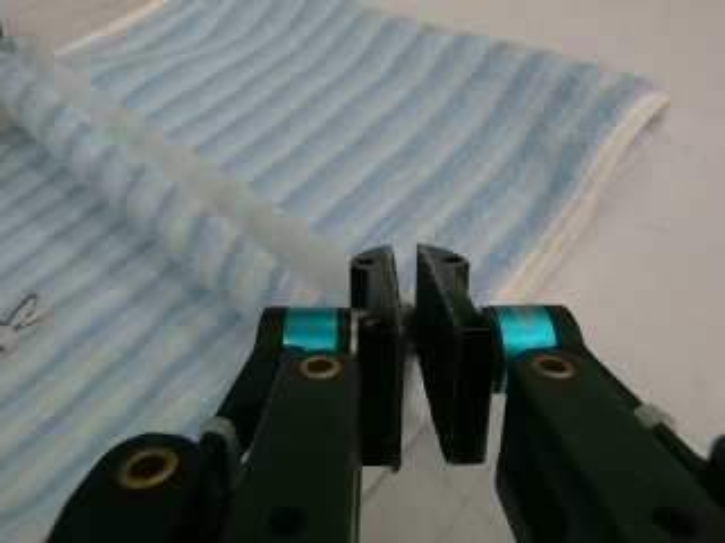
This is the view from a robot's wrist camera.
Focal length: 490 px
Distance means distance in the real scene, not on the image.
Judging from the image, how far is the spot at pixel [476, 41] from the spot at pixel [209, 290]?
6.8 inches
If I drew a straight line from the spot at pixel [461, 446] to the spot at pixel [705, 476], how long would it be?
1.3 inches
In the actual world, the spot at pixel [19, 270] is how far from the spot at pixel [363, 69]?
6.9 inches
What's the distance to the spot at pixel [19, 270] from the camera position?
7.5 inches
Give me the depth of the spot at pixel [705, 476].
2.2 inches
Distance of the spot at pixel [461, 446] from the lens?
3.1 inches
